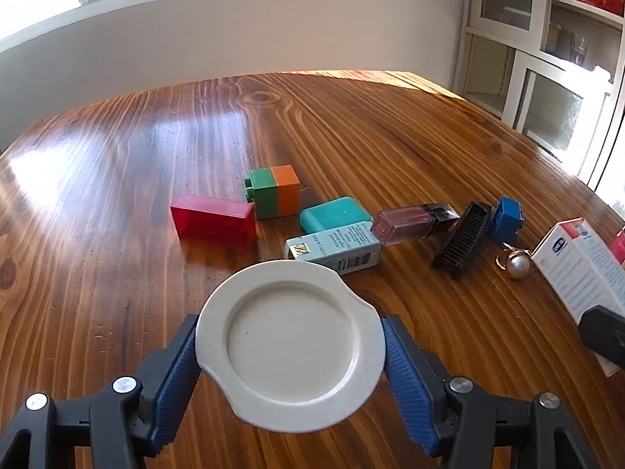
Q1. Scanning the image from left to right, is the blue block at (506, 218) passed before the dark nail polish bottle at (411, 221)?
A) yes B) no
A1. B

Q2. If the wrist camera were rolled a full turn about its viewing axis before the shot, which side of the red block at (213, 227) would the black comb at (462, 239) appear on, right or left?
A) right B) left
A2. A

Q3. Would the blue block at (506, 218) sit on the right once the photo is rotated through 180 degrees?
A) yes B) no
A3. B

